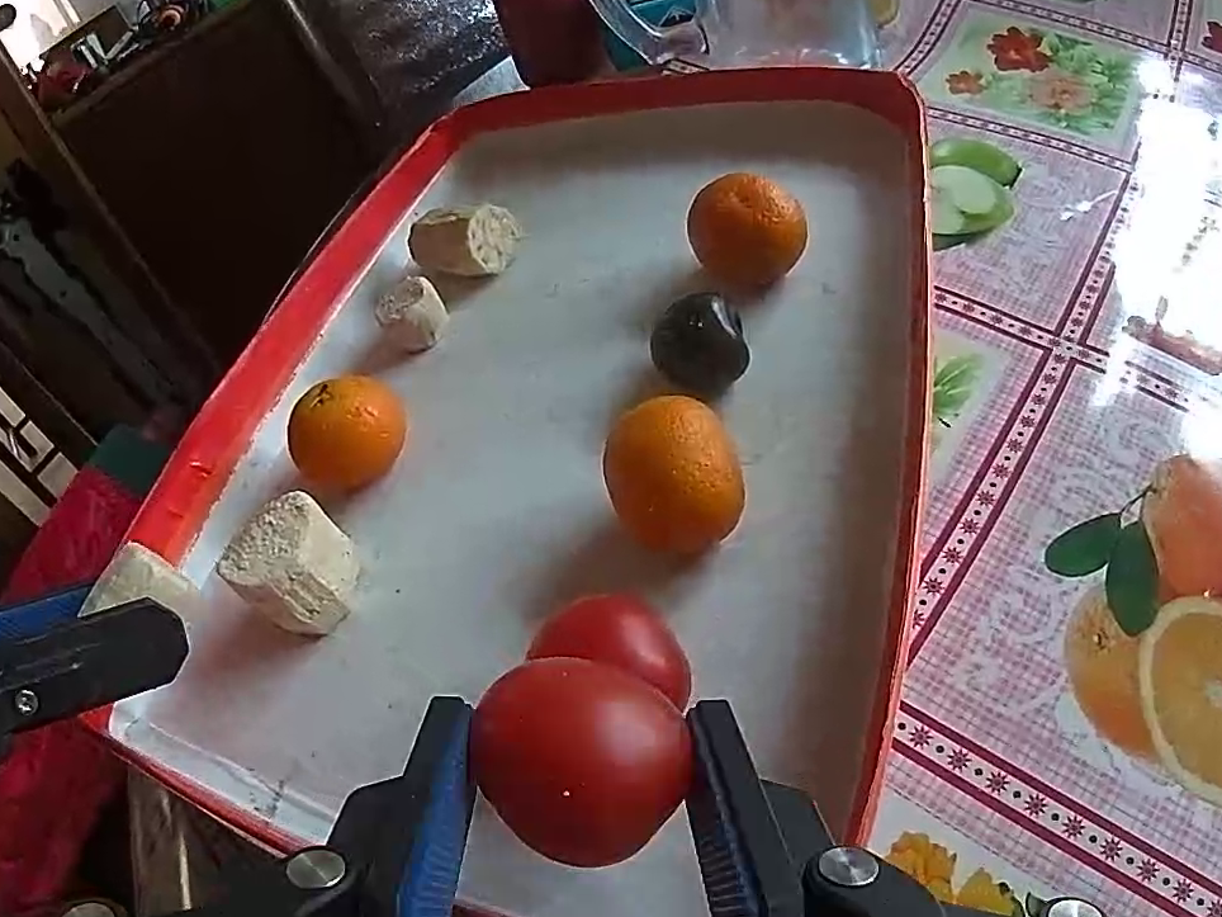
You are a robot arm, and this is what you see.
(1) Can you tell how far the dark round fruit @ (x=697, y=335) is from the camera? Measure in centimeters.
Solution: 19.6
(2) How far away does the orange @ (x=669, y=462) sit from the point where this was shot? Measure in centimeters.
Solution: 16.1
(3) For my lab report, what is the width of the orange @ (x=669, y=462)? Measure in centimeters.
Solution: 2.9
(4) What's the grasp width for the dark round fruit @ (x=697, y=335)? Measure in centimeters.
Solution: 2.6
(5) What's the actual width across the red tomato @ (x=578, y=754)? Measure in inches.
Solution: 1.3
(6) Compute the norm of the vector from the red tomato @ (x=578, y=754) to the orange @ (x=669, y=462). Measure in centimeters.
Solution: 7.5
